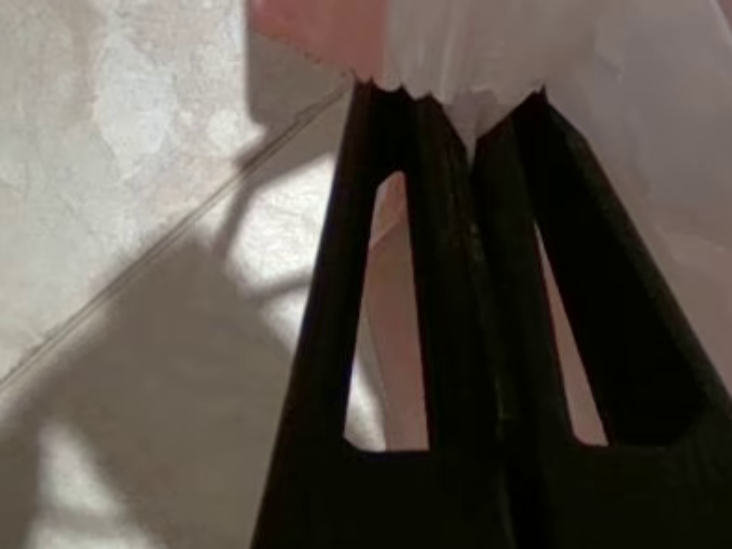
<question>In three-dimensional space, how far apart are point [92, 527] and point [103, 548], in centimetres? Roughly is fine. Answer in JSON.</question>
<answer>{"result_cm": 1}</answer>
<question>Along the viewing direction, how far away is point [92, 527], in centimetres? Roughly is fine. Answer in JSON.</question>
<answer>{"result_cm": 46}</answer>
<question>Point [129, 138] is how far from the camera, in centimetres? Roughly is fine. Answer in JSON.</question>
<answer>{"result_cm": 43}</answer>
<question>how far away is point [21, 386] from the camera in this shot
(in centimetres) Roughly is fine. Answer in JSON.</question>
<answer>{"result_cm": 46}</answer>
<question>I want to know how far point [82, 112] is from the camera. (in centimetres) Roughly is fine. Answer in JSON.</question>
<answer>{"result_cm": 43}</answer>
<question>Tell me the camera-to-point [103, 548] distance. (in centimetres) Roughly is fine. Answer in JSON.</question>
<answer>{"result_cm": 47}</answer>
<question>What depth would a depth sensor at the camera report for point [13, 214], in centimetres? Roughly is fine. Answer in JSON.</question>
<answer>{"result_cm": 44}</answer>
